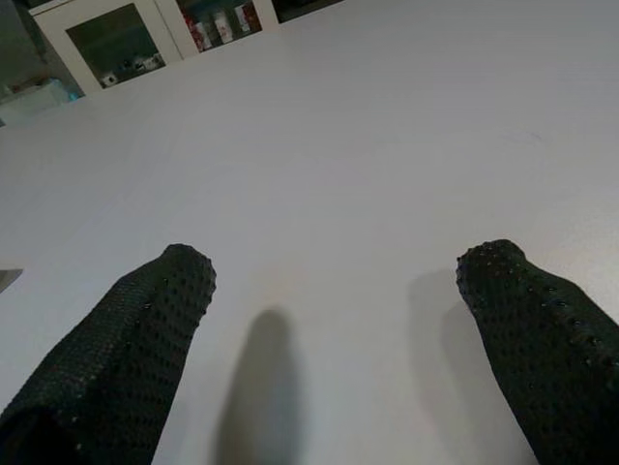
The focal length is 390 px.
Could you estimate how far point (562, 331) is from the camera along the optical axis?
64 mm

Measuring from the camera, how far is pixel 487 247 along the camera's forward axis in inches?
3.81

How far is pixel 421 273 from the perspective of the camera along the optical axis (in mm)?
129

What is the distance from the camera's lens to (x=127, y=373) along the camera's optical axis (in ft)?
0.20

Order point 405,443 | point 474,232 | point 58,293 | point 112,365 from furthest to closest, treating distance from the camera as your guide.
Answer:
1. point 58,293
2. point 474,232
3. point 405,443
4. point 112,365

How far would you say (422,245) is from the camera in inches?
5.43

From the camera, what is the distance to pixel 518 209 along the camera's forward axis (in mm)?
137

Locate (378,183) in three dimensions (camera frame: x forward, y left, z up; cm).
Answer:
(17.6, -3.1, 2.1)

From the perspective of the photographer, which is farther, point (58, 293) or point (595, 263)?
point (58, 293)

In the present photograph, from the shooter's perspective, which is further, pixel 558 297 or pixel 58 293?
pixel 58 293

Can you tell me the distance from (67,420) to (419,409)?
76 mm

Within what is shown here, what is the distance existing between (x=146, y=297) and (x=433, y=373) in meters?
0.07

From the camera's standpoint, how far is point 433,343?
0.11 m

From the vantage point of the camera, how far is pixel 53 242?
24.1 cm

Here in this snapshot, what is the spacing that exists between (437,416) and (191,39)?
3.981 feet

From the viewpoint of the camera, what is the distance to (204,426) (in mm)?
111

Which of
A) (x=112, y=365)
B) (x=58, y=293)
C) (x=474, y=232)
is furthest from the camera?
(x=58, y=293)

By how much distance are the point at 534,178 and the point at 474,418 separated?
9.8cm

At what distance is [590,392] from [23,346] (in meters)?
0.20

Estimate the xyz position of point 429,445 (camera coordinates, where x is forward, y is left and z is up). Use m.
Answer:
(0.089, -0.028, -0.049)

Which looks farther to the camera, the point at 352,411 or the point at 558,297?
the point at 352,411

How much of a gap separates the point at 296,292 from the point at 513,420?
0.08m

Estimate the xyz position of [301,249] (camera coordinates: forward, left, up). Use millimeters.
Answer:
(158, 3, -8)
